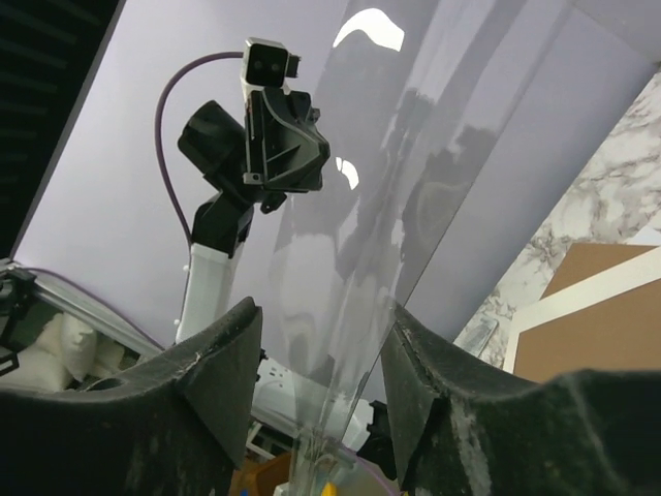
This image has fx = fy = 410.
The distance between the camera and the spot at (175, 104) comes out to 31 inches.
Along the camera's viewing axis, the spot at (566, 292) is 24 inches out.
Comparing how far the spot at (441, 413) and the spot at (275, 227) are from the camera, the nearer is the spot at (441, 413).
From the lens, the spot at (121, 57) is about 31 inches away.
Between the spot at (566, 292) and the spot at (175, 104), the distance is 30 inches.
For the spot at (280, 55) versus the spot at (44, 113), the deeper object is the spot at (44, 113).
